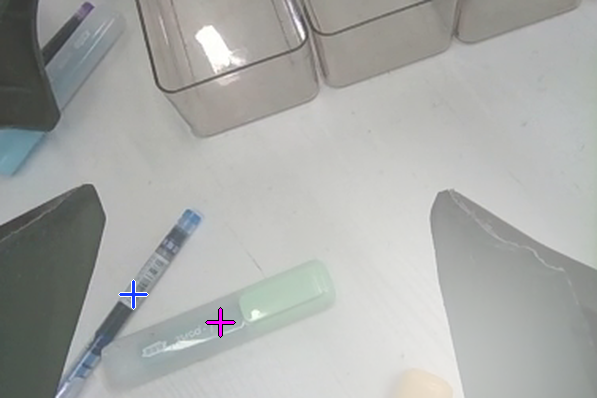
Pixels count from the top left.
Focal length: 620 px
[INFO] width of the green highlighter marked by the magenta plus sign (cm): 2.3
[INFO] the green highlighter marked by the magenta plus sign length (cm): 12.0
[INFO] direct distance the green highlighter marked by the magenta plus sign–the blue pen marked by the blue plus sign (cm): 5.1
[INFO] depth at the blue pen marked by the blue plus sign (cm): 31.6
